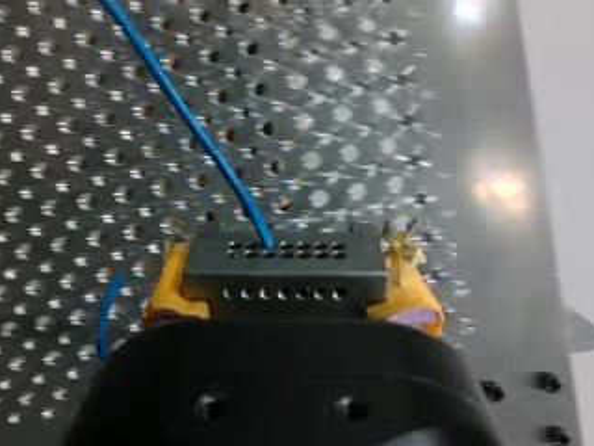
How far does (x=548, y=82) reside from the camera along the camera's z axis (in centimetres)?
29.4

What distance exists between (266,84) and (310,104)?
25 millimetres

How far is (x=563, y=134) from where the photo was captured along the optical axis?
29.7cm

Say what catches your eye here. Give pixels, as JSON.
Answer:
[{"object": "dark grey rectangular connector", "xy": [283, 270]}, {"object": "thin blue cable", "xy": [199, 131]}]

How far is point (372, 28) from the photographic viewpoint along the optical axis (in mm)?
289

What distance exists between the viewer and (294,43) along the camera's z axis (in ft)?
0.952

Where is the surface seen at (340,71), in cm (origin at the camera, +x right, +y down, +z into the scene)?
(2.2, -7.8, 29.1)

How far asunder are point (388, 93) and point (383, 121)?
0.014 meters

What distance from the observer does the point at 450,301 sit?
300 mm

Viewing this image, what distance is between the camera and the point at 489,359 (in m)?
0.302

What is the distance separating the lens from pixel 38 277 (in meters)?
0.305

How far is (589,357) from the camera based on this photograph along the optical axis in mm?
313

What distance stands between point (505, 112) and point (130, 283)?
218 millimetres

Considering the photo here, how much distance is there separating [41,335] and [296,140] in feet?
0.581

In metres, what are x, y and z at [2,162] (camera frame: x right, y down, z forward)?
(-0.158, -0.032, 0.300)
